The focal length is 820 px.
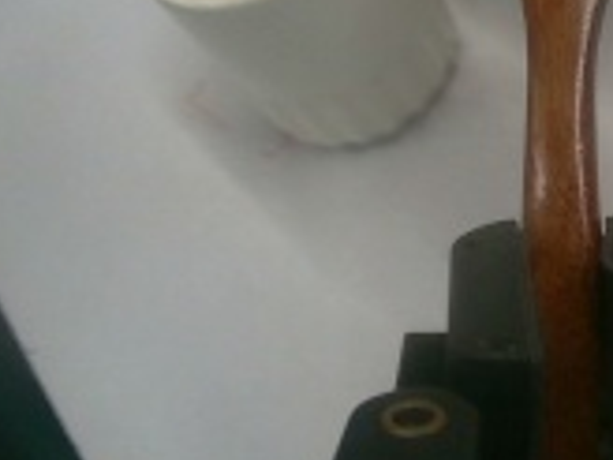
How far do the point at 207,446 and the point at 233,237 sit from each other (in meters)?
0.060

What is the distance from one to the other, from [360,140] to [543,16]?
0.132 metres

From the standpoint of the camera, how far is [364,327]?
21.5 centimetres

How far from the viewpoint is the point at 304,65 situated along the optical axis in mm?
201

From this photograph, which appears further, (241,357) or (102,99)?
(102,99)

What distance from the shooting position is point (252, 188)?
25.1 cm

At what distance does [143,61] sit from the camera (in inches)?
11.63

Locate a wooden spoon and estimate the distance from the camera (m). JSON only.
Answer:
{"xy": [562, 147], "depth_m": 0.093}

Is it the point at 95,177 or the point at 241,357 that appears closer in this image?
the point at 241,357

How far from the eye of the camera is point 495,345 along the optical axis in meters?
0.074

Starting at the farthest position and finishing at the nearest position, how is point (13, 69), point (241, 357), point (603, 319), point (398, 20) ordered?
point (13, 69) > point (241, 357) > point (398, 20) > point (603, 319)

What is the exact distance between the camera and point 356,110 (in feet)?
0.717

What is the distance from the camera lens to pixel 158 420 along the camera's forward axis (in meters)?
0.232

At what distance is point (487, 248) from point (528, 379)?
0.025m

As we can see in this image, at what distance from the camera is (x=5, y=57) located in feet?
1.072

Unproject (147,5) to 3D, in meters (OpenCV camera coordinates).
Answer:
(-0.054, -0.079, 0.307)

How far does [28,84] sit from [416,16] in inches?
6.42

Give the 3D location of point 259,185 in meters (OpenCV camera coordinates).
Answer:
(-0.012, -0.013, 0.250)
